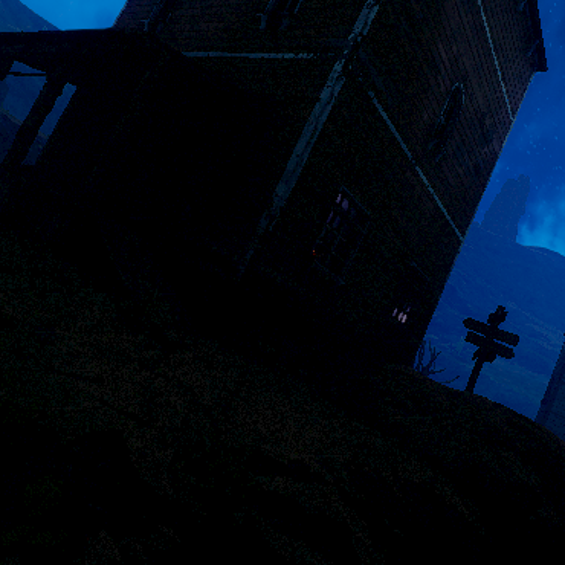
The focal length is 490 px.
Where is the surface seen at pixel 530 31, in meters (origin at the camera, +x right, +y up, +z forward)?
(7.01, 7.12, 13.31)

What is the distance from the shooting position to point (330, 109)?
780cm

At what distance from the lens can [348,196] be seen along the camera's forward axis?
9015mm

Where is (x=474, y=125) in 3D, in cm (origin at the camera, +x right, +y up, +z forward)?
(497, 409, 1239)

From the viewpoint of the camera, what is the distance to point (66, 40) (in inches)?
324

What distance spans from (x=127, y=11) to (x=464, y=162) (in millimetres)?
9779

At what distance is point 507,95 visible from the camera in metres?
13.5

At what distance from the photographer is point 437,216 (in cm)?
1230

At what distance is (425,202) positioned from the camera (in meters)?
11.5

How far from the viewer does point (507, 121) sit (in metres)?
14.1

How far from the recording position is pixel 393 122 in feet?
30.9

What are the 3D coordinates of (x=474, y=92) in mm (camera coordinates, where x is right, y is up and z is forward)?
(4740, 4727, 11767)

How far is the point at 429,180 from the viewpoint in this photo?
11393 millimetres
